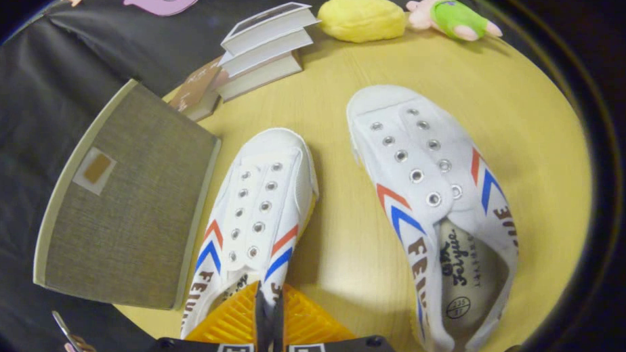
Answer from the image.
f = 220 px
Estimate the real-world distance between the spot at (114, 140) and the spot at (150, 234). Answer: Looks like 4.8 in.
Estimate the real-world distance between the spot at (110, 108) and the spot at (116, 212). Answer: Looks like 5.0 in.
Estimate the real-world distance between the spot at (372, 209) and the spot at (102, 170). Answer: Looks like 9.7 in.
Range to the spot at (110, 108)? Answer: I'd estimate 5.8 in.
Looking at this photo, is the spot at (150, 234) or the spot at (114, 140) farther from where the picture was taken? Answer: That's the spot at (150, 234).
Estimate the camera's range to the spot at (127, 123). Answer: Roughly 6.6 in.
